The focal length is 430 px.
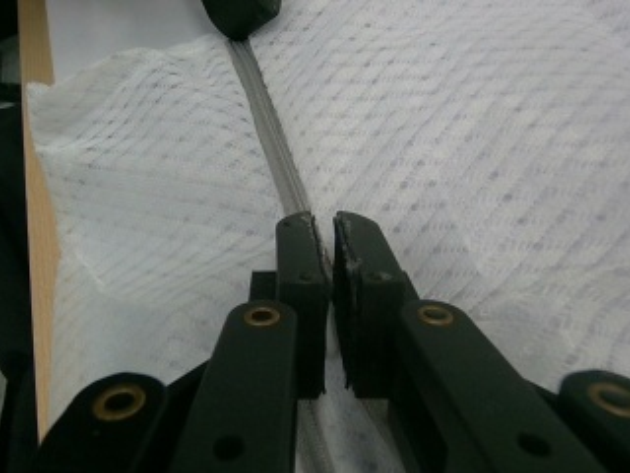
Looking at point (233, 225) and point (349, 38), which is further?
point (349, 38)

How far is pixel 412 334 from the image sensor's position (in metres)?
0.066

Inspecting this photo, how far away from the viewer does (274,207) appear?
12.5 centimetres

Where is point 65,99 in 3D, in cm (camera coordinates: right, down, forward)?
(-10.1, -5.5, 16.8)

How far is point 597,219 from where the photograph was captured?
0.380ft

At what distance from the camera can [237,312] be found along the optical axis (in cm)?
7.0

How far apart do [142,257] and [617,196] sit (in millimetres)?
132

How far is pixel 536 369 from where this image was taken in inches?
3.52

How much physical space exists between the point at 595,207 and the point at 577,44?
0.186 ft

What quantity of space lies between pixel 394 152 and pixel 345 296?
0.217ft

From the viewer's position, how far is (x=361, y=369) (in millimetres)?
78

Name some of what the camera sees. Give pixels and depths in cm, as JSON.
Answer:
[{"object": "hem", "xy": [266, 127], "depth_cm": 14.8}]

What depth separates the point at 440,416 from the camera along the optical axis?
0.056 meters

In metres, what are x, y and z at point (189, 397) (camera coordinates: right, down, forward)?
(-0.019, 0.024, 0.063)

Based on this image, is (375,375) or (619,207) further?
(619,207)

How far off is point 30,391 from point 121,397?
16.5 centimetres

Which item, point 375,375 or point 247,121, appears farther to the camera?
point 247,121

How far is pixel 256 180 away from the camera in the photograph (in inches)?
5.25
